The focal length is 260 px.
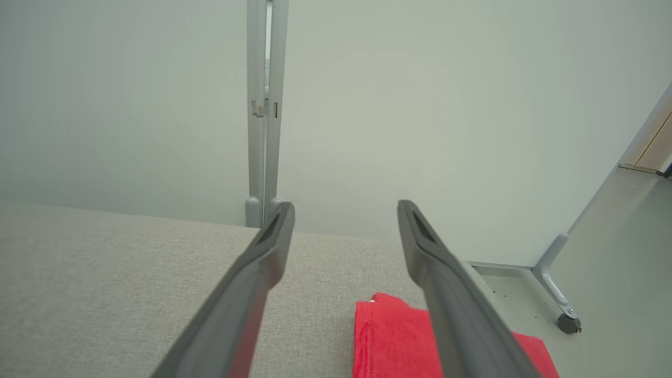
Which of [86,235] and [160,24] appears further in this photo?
[160,24]

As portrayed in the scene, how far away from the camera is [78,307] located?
247mm

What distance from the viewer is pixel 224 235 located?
1.255 feet

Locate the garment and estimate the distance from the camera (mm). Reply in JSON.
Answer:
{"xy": [390, 341], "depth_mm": 240}

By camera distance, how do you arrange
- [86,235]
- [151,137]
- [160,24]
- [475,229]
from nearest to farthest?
[86,235] → [160,24] → [151,137] → [475,229]

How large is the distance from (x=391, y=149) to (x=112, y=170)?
0.651 meters

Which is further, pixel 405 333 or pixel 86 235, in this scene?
pixel 86 235

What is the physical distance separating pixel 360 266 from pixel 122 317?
283mm

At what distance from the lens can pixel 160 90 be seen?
19.61 inches

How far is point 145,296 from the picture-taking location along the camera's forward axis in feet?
0.898

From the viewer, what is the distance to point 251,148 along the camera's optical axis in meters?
0.581

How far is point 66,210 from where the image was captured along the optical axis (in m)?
0.361

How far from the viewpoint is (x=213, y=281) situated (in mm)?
307

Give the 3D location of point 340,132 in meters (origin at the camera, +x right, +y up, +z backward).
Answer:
(0.011, 0.125, -0.568)

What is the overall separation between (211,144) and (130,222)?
255mm

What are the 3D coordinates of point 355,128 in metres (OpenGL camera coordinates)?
(0.044, 0.131, -0.565)

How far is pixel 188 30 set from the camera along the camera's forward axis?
17.42 inches

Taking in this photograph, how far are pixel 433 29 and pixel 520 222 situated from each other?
1.918ft
